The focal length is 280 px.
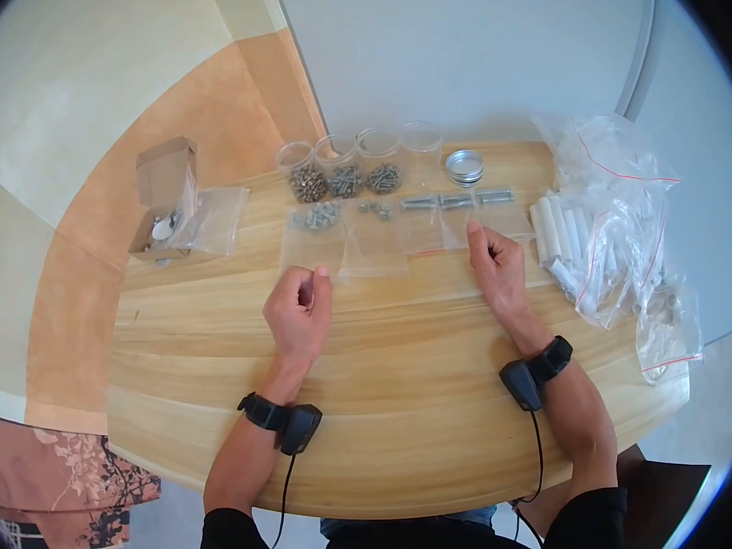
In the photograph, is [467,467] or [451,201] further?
[451,201]

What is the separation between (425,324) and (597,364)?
268 millimetres

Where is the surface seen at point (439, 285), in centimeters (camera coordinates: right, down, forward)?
(10.2, 1.5, 38.0)

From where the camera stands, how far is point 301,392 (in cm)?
34.1

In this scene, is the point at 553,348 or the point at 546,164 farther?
the point at 546,164

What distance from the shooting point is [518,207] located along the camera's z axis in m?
0.404

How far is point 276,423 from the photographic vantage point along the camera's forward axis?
0.298m

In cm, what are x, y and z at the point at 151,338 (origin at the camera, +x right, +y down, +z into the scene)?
(-40.5, 12.5, 41.0)

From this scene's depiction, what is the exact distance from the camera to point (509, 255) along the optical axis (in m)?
0.296

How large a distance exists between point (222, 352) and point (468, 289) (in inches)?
14.79

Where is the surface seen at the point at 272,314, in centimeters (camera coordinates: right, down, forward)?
(-10.5, 4.5, 30.3)

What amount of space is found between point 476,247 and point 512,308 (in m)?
0.085

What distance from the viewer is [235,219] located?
45.7 centimetres

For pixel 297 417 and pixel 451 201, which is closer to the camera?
pixel 297 417

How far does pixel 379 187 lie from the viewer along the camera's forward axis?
0.450 m

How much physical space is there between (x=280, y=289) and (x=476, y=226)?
0.243 metres

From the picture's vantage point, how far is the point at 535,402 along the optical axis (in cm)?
27.0

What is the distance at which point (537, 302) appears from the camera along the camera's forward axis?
0.354 meters

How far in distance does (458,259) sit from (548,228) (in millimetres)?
158

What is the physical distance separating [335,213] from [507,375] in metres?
0.346

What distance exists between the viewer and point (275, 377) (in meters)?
0.313
